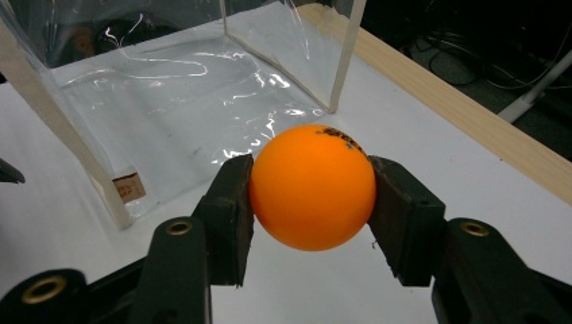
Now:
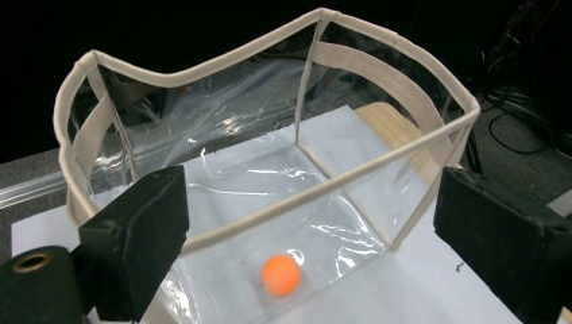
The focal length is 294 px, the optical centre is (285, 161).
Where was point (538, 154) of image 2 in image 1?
[472, 85]
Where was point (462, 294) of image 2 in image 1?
[400, 141]
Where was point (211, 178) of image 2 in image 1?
[129, 66]
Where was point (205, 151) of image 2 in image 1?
[123, 44]
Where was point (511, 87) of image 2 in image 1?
[446, 27]
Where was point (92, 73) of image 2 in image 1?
out of view
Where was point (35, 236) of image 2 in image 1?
out of view
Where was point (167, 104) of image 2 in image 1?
out of view
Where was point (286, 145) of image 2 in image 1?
[216, 35]
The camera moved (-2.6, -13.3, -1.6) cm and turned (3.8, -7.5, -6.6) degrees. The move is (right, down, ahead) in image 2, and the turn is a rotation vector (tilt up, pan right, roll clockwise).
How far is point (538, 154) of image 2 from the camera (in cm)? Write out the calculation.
Match in image 1: (472, 85)
Lens distortion: small
Corrected for the turn = (472, 85) rotated by (-3.8, 7.5, 6.6) degrees = (536, 125)
Disparity in y = 125 - 154 = -29 px
Pixels from centre = 125 - 161 = -36 px
Depth = (focal length · move down - pixels from centre · move ahead) / disparity = (294 · (-13.3) - (-36) · (-1.6)) / (-29) = (-3910.2 - 57.6) / (-29) = -3967.8 / (-29) = 136.8 cm
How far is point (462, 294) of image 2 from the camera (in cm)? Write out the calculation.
Match in image 1: (400, 141)
Lens distortion: small
Corrected for the turn = (400, 141) rotated by (-3.8, 7.5, 6.6) degrees = (447, 176)
Disparity in y = 176 - 294 = -118 px
Pixels from centre = 176 - 161 = 15 px
Depth = (focal length · move down - pixels from centre · move ahead) / disparity = (294 · (-13.3) - 15 · (-1.6)) / (-118) = (-3910.2 - (-24)) / (-118) = -3886.2 / (-118) = 32.9 cm
